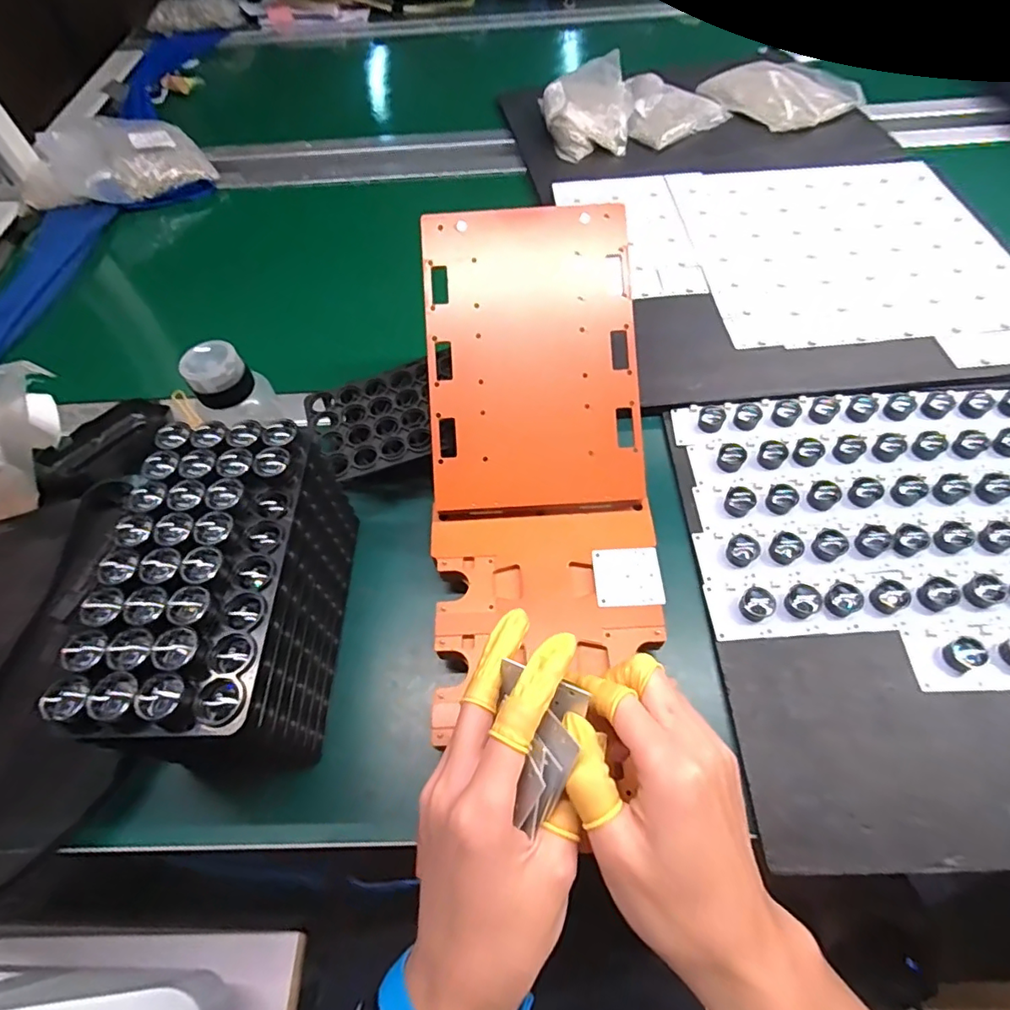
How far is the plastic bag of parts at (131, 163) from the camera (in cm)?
77.0
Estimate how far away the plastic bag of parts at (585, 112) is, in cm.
75.0
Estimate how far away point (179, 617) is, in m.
0.30
